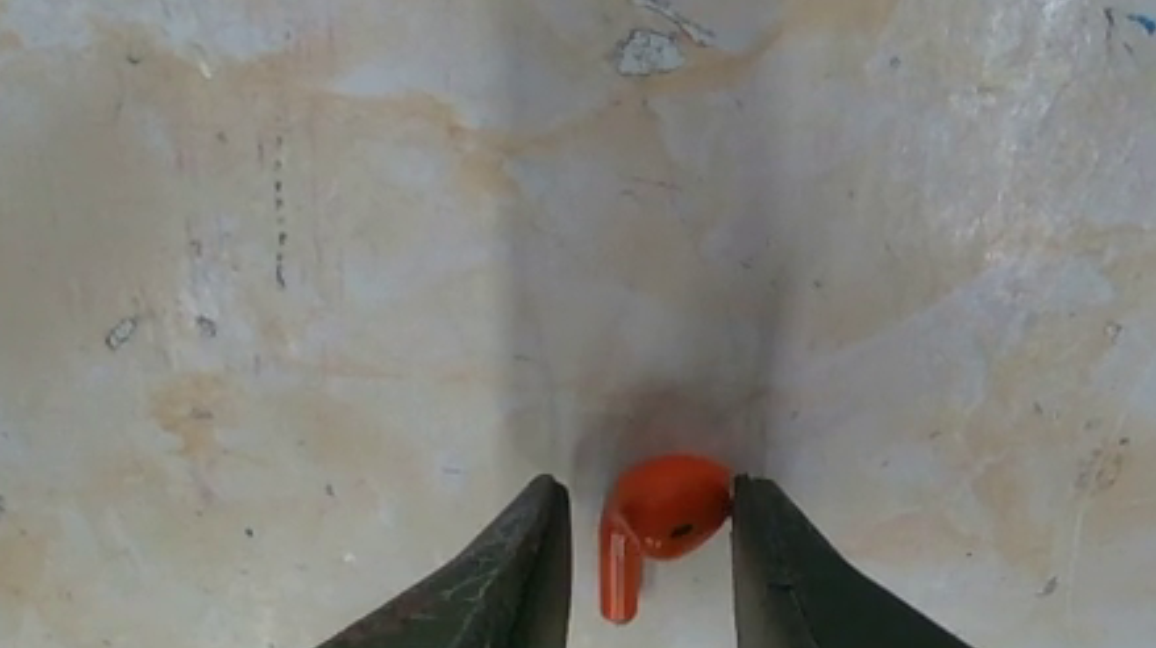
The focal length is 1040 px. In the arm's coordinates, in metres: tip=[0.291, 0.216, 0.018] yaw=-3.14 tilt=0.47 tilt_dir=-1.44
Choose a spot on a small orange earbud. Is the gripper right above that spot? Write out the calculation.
Small orange earbud: pixel (667, 504)
Spot straight below the gripper: (656, 493)
Gap right in the picture ~ 0.001 m
Gap up in the picture ~ -0.001 m
Picture right, in the arm's axes = (cos(yaw), sin(yaw)) = (cos(-3.14), sin(-3.14)) = (-1.000, -0.002)
Picture up, in the arm's axes = (-sin(yaw), cos(yaw)) = (0.002, -1.000)
Move = gap right * picture right + gap up * picture up = 0.001 * (-1.000, -0.002) + (-0.001) * (0.002, -1.000) = (-0.001, 0.001) m
Goal = tip + move = (0.291, 0.216) + (-0.001, 0.001) = (0.290, 0.217) m
Length of the move = sqrt((-0.001)**2 + 0.001**2) = 0.001 m
Lined up (within 0.02 m)? 0.001 < 0.02, so yes
